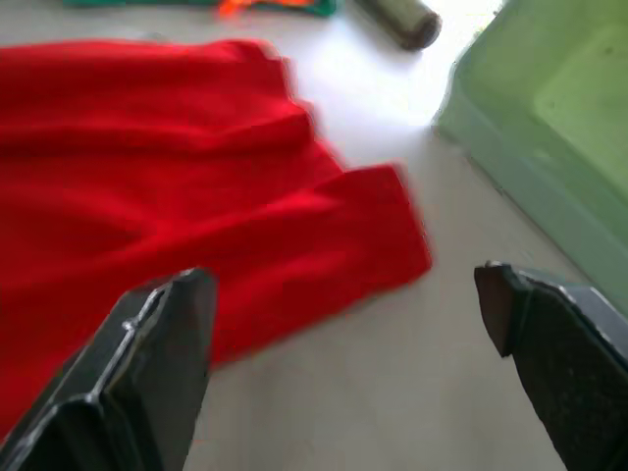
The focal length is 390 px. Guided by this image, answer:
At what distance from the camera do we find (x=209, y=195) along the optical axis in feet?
0.602

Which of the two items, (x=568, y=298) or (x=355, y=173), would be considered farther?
(x=355, y=173)

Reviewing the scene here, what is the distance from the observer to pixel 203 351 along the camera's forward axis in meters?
0.085

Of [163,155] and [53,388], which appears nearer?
[53,388]

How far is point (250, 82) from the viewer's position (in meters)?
0.240

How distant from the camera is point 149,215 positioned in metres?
0.168

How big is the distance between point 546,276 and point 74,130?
20.0 centimetres

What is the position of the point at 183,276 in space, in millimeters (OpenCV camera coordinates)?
(-27, 9, 80)

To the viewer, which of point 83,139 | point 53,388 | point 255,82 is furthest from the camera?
point 255,82

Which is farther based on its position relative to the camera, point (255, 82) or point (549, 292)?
point (255, 82)

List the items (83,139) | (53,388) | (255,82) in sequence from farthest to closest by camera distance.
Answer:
(255,82) → (83,139) → (53,388)

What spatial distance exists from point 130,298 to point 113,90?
172 mm

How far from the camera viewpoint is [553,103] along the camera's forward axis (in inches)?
9.55

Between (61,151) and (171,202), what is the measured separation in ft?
0.192

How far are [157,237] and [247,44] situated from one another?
16.0 centimetres

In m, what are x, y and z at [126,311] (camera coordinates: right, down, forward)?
(-0.033, 0.014, 0.068)

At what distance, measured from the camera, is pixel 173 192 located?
7.10 inches

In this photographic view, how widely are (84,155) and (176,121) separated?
4.8 centimetres

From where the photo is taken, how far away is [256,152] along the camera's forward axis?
0.209 meters

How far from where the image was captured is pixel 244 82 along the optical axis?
0.781ft

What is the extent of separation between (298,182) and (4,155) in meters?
0.135

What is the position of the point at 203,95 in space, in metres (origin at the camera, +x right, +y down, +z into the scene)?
(-0.064, -0.079, 0.221)

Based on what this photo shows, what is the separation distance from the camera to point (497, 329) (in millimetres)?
88
